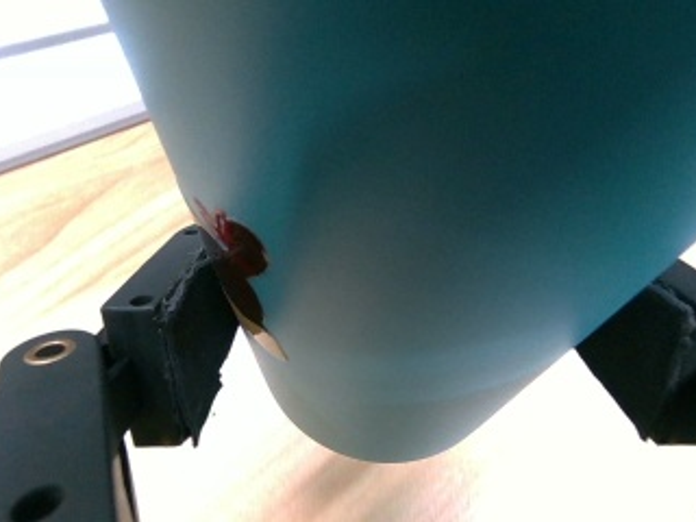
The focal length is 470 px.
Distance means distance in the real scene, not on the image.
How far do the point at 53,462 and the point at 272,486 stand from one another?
10.7 cm

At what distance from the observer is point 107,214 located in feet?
0.71

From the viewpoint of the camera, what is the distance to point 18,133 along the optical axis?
0.23 m

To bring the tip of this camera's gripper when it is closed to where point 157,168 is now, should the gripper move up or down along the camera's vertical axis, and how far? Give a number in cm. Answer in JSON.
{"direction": "up", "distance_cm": 4.8}

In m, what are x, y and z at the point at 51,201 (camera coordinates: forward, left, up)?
(0.219, 0.135, 0.027)

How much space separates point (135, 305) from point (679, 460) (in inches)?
7.21

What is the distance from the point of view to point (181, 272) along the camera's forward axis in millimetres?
83

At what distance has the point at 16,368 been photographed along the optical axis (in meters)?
0.07

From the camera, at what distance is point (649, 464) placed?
0.519 ft

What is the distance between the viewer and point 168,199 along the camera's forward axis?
0.738ft

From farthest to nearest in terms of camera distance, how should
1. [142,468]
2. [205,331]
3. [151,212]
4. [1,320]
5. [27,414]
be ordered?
[151,212] → [1,320] → [142,468] → [205,331] → [27,414]

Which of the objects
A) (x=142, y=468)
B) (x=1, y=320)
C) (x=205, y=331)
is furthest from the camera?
(x=1, y=320)

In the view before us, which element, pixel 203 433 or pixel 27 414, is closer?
pixel 27 414

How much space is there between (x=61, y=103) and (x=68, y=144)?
0.072 feet

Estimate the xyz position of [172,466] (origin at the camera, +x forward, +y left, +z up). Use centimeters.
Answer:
(15.0, 5.5, -6.4)

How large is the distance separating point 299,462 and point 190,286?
0.312 ft

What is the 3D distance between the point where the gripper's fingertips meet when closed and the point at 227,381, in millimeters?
91

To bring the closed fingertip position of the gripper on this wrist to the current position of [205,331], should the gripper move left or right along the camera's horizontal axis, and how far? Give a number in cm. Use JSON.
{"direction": "left", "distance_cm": 4.0}

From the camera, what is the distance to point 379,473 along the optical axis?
0.498 ft

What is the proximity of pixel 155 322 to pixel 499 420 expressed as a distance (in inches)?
5.27

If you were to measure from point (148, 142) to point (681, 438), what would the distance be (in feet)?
0.83

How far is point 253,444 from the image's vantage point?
0.509ft

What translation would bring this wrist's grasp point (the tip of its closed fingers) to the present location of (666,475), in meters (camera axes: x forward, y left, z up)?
(0.045, -0.095, -0.072)

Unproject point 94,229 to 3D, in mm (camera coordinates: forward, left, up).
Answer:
(210, 110, 14)

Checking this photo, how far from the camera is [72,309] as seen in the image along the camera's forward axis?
183mm

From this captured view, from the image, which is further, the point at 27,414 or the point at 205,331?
the point at 205,331
